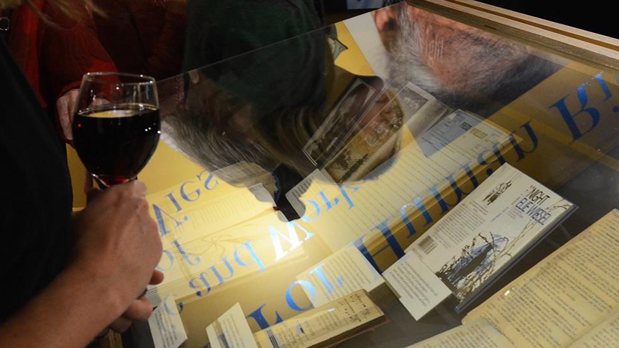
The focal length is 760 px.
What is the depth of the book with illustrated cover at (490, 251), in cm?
106.7
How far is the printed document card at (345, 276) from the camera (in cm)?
110.0
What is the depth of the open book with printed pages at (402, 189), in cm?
125.7
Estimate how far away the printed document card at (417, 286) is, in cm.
104.0
